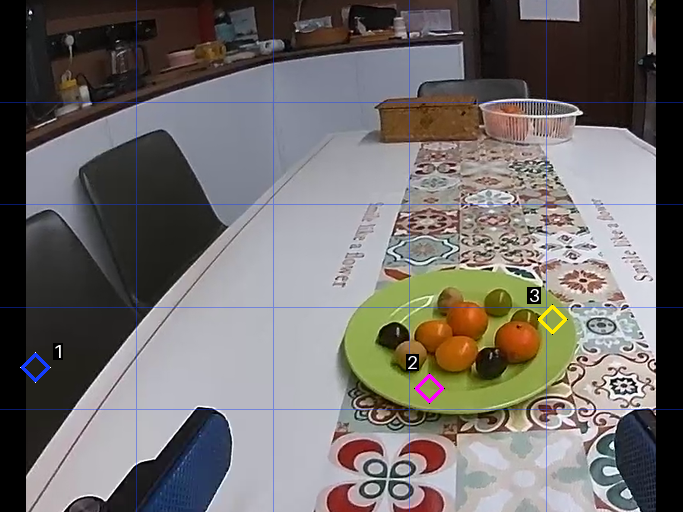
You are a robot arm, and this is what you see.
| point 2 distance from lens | 37.8 cm. |
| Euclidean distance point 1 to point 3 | 83.5 cm. |
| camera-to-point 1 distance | 70.6 cm. |
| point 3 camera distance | 41.6 cm. |
